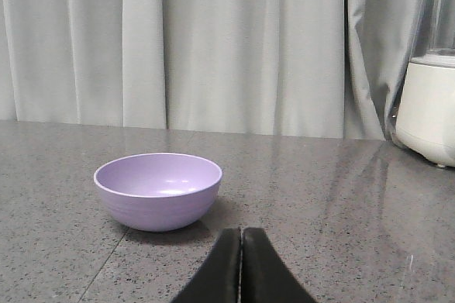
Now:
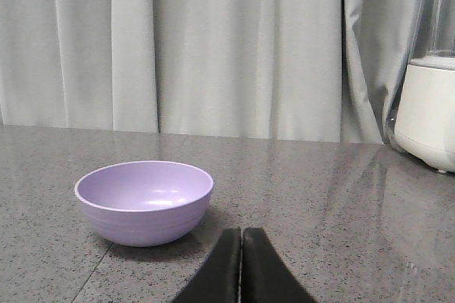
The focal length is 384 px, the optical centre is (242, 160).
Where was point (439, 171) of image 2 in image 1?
[438, 166]
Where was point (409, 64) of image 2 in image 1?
[410, 62]
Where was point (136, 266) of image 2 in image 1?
[150, 249]
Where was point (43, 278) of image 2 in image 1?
[66, 259]
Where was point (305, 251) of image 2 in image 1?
[308, 237]
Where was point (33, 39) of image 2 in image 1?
[47, 39]
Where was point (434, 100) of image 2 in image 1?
[433, 97]
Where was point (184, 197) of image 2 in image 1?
[194, 186]
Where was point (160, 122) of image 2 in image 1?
[168, 119]
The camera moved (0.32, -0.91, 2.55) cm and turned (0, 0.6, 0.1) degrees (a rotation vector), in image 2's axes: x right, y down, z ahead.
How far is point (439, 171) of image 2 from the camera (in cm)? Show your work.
In image 1: (438, 166)
Lens distortion: small
Without the rotation = (438, 166) rotated by (0, -0.6, -0.1) degrees = (433, 166)
Parallax in x = 433 − 439 = -6 px, too small to triangulate
Depth by eye ≈ 64.2 cm
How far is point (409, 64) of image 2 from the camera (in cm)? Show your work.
In image 1: (410, 62)
Lens distortion: small
Without the rotation = (410, 62) rotated by (0, -0.6, -0.1) degrees = (405, 62)
Parallax in x = 405 − 409 = -4 px, too small to triangulate
Depth by eye ≈ 69.1 cm
